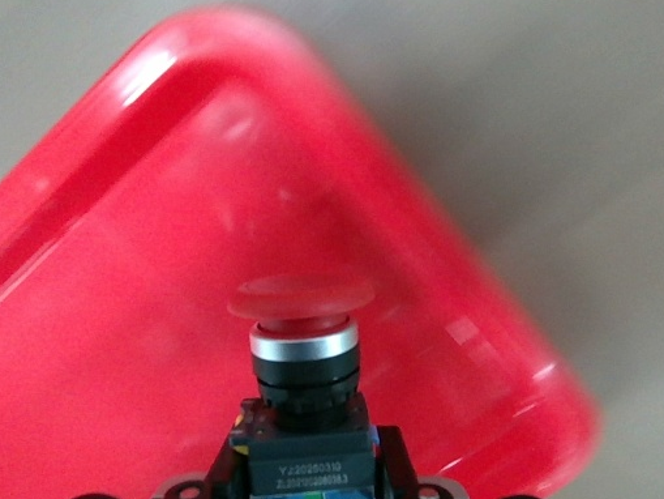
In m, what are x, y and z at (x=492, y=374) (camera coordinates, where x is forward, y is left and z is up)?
(0.248, -0.080, -0.062)

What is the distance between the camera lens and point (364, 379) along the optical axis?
0.245 meters

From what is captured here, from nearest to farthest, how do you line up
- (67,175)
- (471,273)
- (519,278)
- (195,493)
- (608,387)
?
(195,493), (67,175), (471,273), (519,278), (608,387)

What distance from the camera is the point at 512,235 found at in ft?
0.724

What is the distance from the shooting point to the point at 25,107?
0.629 ft

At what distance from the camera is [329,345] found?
13.7cm

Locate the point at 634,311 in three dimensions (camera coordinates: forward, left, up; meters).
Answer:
(0.239, -0.147, -0.030)

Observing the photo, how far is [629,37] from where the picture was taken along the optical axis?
0.193m

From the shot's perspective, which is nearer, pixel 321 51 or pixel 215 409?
pixel 321 51

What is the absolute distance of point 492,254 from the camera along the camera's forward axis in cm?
22.4

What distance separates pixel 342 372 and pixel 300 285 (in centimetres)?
6.9

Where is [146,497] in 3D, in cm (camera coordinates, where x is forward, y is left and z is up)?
(26.5, 9.7, -13.0)

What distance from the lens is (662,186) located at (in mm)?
216

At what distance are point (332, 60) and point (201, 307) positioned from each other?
0.118 meters

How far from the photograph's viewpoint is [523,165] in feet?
0.687

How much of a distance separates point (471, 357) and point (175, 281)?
0.143 metres

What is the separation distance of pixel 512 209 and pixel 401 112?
0.065 meters

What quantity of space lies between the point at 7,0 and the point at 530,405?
0.281 m

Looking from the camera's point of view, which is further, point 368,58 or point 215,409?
point 215,409

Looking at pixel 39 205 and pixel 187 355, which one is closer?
pixel 39 205

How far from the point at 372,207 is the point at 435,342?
0.076 meters

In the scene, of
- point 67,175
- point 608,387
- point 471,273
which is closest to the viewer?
point 67,175

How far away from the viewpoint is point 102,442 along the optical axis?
250 mm
